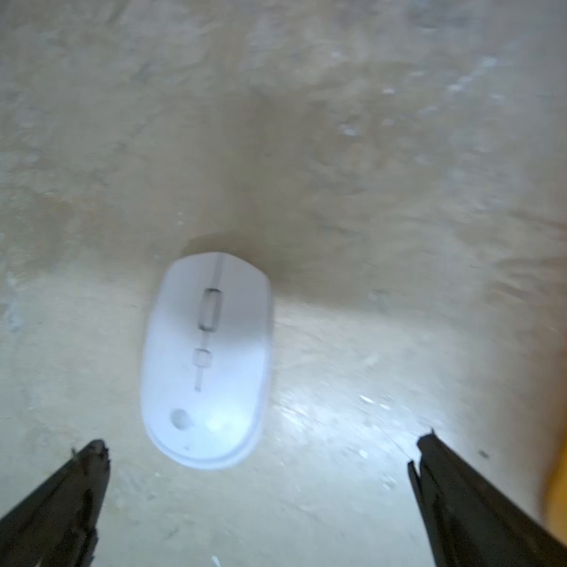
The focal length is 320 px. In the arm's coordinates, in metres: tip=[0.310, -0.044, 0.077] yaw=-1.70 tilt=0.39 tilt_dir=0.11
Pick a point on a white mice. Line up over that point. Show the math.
White mice: pixel (206, 357)
Going straight down, the gripper lands at: (281, 369)
Offset right in the image ≈ -0.031 m
Offset up in the image ≈ 0.014 m
Image right, in the arm's axes = (cos(yaw), sin(yaw)) = (cos(-1.70), sin(-1.70)) = (-0.129, -0.992)
Image up, in the arm's axes = (-sin(yaw), cos(yaw)) = (0.992, -0.129)
Move = offset right × image right + offset up × image up = -0.031 × (-0.129, -0.992) + 0.014 × (0.992, -0.129) = (0.018, 0.029) m
Target = tip + move = (0.310, -0.044) + (0.018, 0.029) = (0.328, -0.015) m
Length of the move = √(0.018² + 0.029²) = 0.034 m
Lined up to begin with (within 0.02 m)? 0.034 ≥ 0.02, so no
